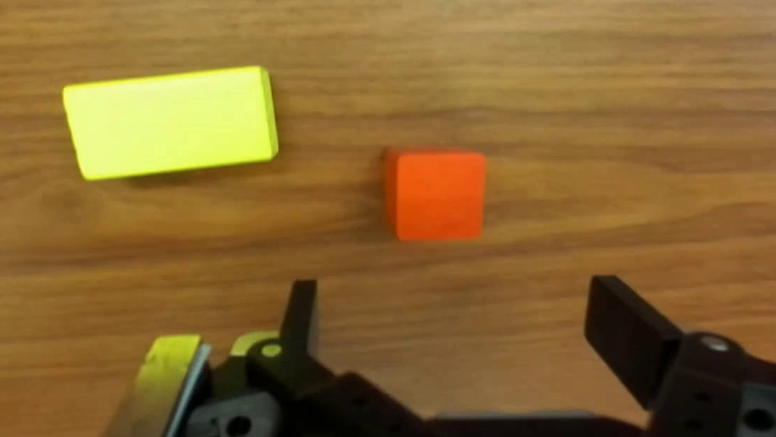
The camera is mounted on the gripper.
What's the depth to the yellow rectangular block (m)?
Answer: 0.163 m
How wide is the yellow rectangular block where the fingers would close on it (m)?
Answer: 0.029 m
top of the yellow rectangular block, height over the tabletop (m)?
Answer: 0.034 m
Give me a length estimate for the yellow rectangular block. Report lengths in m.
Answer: 0.062 m
